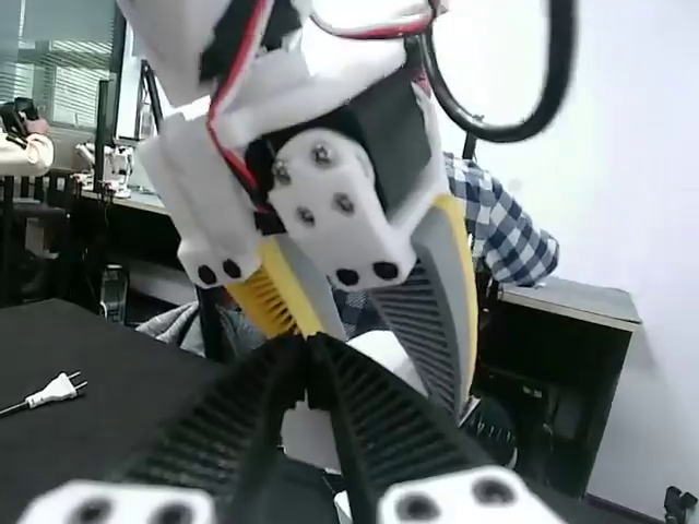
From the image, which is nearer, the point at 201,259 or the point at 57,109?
the point at 201,259

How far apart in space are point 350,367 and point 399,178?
4.3 centimetres

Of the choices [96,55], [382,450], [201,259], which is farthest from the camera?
[96,55]

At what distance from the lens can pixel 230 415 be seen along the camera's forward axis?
0.094 meters

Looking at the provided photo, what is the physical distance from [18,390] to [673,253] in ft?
4.964

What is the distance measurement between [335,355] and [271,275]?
0.034 m

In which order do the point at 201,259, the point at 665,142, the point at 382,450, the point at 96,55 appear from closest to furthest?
1. the point at 382,450
2. the point at 201,259
3. the point at 665,142
4. the point at 96,55

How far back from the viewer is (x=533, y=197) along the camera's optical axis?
1.510 m

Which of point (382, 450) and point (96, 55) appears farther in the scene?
point (96, 55)

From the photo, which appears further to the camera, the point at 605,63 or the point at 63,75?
the point at 63,75

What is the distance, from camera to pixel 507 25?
149.0 centimetres

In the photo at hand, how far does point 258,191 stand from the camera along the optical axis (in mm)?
112

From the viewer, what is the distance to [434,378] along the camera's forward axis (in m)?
0.139

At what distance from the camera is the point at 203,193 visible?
118 millimetres

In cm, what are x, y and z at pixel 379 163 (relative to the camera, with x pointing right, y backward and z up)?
(0.8, -10.4, 1.9)

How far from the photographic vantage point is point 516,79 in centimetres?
148.2

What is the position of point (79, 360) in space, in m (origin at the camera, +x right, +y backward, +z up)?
(-0.281, -0.531, -0.113)

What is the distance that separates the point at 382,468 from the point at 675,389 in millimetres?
1625

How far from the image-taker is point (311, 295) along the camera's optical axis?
15.0 centimetres

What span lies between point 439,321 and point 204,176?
6.7 centimetres

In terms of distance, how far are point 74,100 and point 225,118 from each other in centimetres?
295.3

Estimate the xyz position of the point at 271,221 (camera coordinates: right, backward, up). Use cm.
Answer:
(-1.8, -12.2, 0.8)

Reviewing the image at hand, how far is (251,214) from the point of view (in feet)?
0.398
